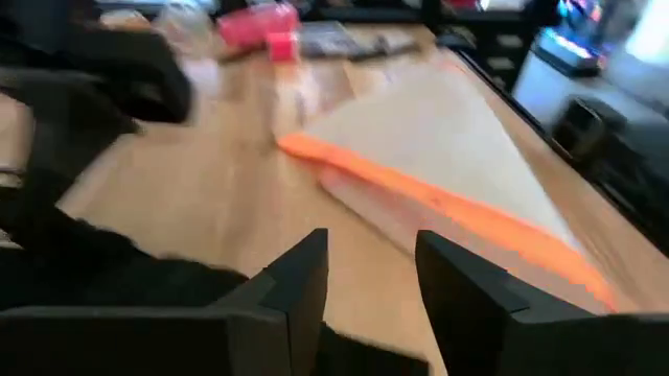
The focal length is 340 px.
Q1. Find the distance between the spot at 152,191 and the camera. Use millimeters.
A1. Approx. 287 millimetres.

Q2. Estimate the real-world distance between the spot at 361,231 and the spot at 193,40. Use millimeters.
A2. Approx. 521 millimetres.

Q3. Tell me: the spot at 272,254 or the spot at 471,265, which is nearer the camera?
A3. The spot at 471,265.

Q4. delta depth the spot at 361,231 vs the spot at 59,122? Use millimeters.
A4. Approx. 98 millimetres.

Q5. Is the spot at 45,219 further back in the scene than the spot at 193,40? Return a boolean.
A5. False

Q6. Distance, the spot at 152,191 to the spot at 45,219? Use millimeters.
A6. Approx. 114 millimetres.

